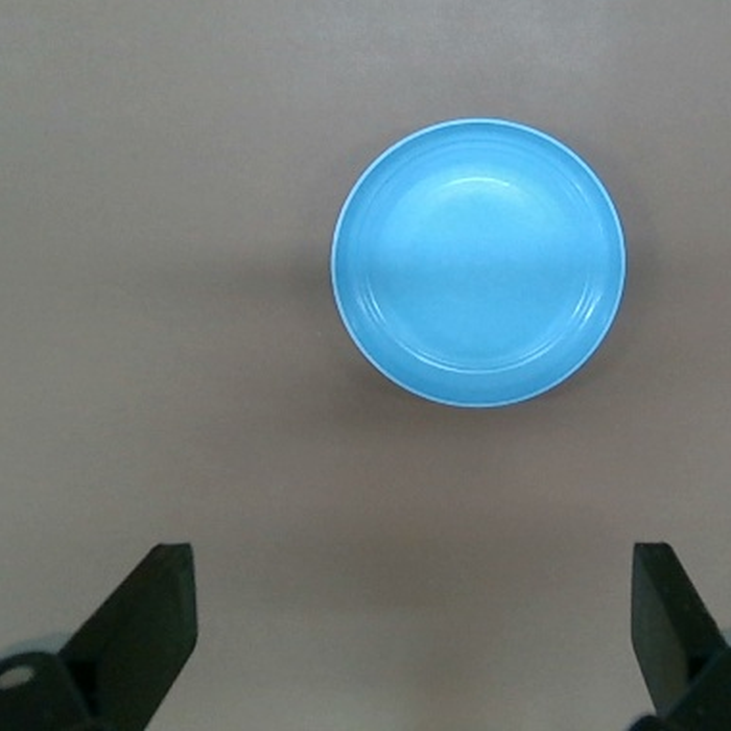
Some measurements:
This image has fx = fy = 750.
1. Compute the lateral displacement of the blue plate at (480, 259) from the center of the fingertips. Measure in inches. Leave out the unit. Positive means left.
-0.9
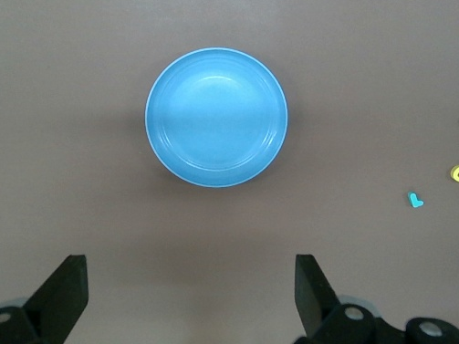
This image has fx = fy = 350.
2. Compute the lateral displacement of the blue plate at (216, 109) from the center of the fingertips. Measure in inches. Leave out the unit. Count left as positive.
-0.5
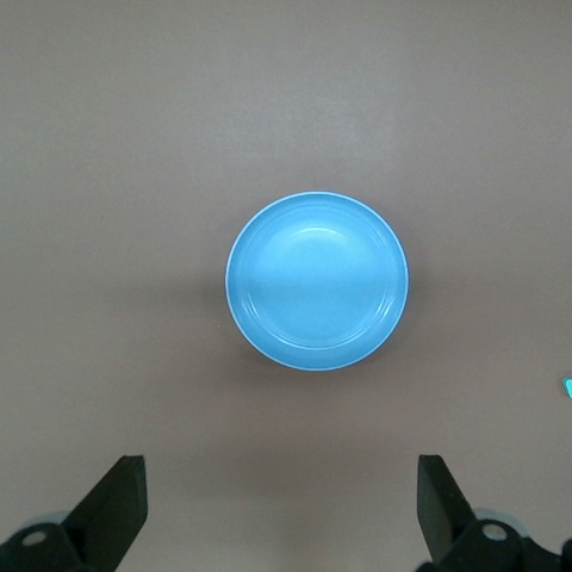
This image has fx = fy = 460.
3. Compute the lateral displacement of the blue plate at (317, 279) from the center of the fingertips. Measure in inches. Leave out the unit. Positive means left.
-0.6
